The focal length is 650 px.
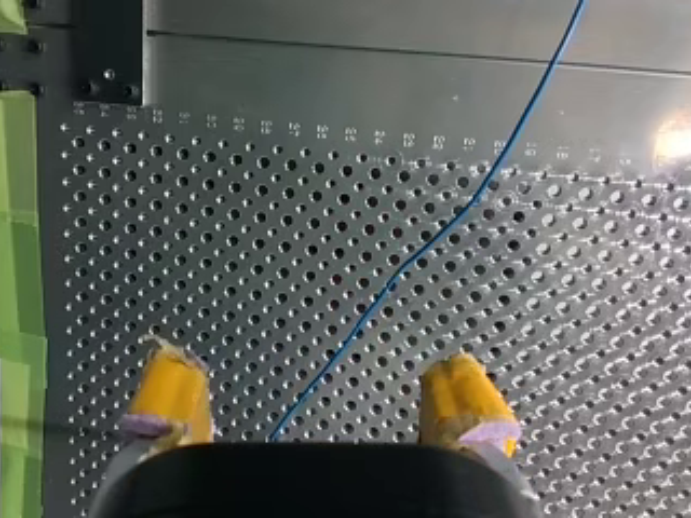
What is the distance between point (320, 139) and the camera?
455 millimetres

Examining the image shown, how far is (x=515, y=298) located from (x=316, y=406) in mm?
172

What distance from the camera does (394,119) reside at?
1.466 ft

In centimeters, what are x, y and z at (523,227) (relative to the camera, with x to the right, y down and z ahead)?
(12.2, -2.1, 45.5)

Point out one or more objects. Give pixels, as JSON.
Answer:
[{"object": "thin blue cable", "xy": [430, 244]}]

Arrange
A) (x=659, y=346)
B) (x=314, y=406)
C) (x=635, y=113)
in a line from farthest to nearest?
(x=314, y=406) > (x=659, y=346) > (x=635, y=113)

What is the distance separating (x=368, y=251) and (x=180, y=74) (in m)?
0.18

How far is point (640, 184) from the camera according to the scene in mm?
441

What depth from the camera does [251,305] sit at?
1.612 ft

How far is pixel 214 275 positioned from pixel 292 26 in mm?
186

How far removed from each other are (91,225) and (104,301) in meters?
0.06

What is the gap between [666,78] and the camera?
423mm

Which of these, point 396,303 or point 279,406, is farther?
point 279,406

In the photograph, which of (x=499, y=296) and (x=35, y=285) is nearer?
(x=499, y=296)

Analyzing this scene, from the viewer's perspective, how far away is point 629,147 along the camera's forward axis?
1.430 feet

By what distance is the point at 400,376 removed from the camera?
0.49 metres

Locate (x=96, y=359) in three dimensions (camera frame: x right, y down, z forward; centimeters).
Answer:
(-20.4, 8.2, 52.0)

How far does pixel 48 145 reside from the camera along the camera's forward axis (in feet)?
1.57
